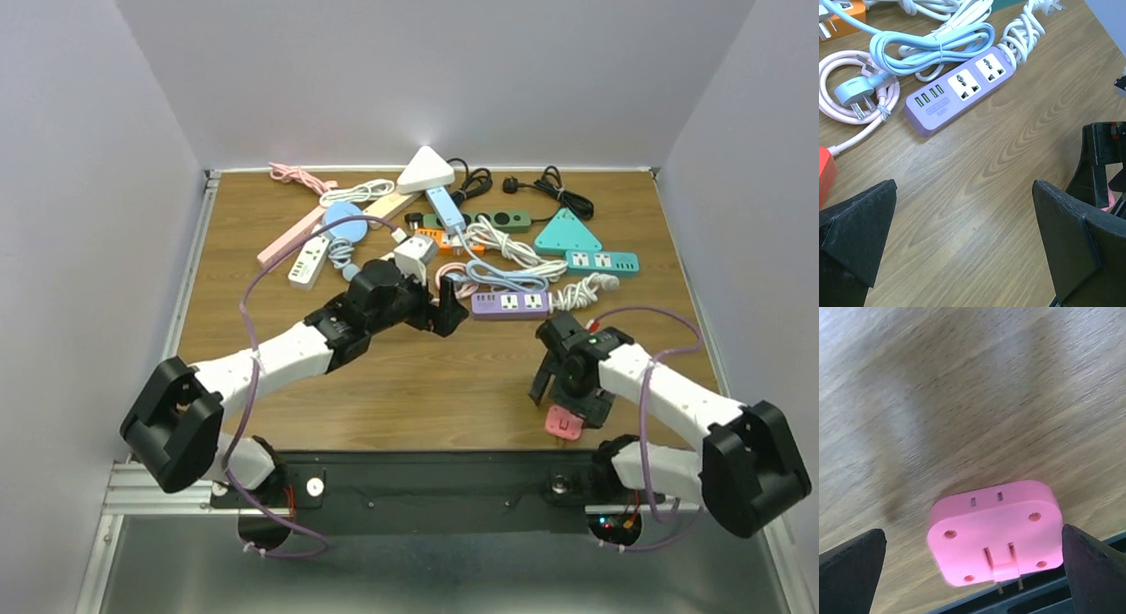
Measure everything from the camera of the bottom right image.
| the adapter at (993, 531) side relative to gripper (left/right) | right |
